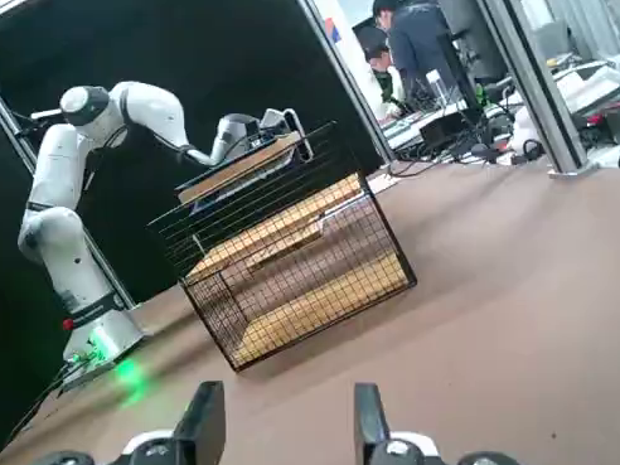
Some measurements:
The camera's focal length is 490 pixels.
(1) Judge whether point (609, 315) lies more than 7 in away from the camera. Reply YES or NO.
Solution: YES.
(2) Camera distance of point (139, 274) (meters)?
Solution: The camera is 1.831 m from point (139, 274).
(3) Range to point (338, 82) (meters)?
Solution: Maybe 1.819 m.
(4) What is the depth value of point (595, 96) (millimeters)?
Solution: Its depth is about 892 mm.
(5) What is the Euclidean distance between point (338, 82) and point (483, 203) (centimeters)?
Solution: Just about 111.1 cm.
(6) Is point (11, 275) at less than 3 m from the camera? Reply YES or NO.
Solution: YES.
